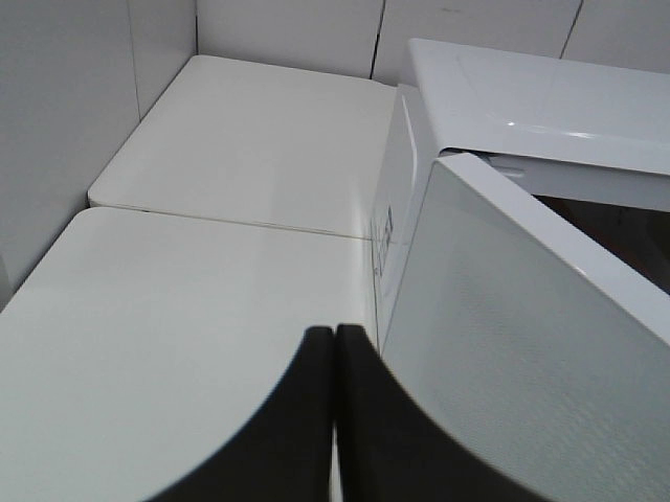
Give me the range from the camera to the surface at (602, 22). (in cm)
99.8 cm
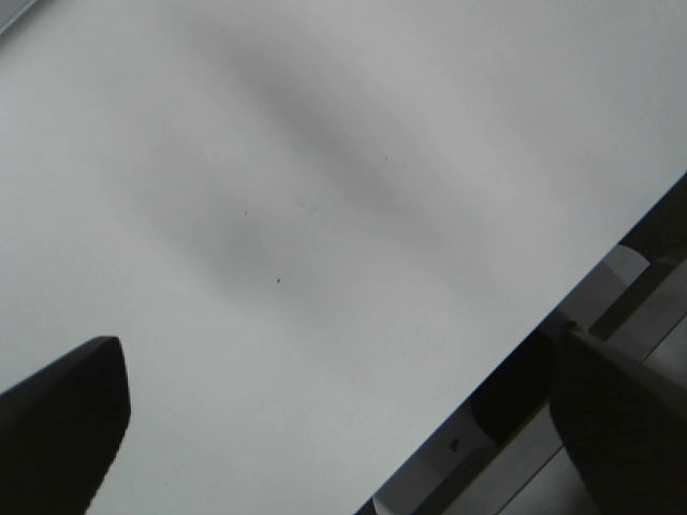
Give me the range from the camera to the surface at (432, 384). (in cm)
30.6 cm
